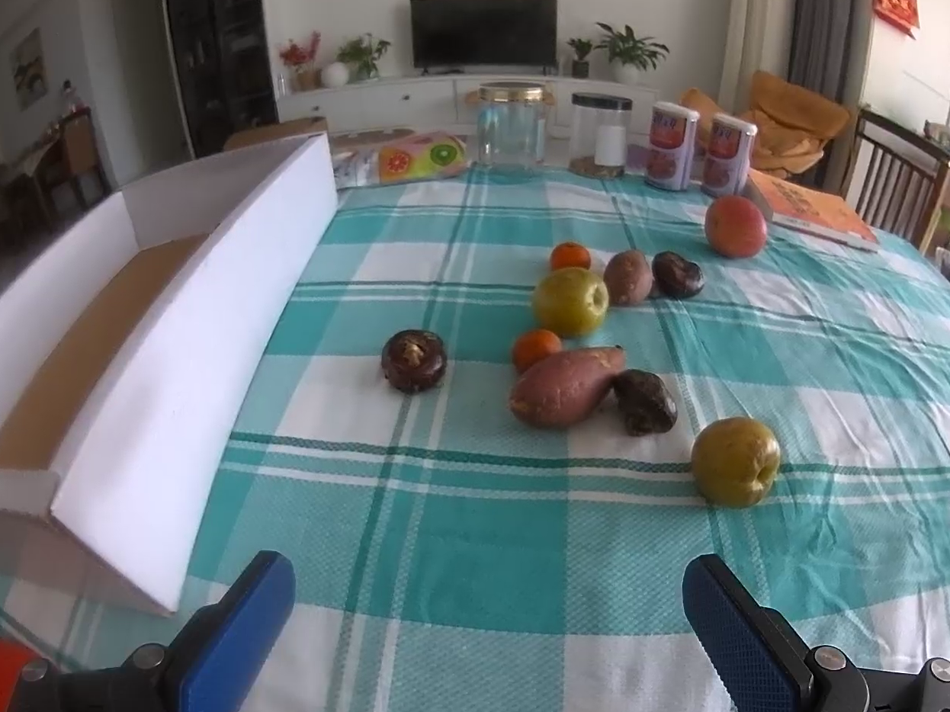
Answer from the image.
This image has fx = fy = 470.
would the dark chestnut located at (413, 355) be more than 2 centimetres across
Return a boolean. True
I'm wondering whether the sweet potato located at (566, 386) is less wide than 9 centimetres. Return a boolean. True
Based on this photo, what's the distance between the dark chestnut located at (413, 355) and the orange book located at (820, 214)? Approximately 61.9 centimetres
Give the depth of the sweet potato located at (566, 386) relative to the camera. Approximately 24.7 centimetres
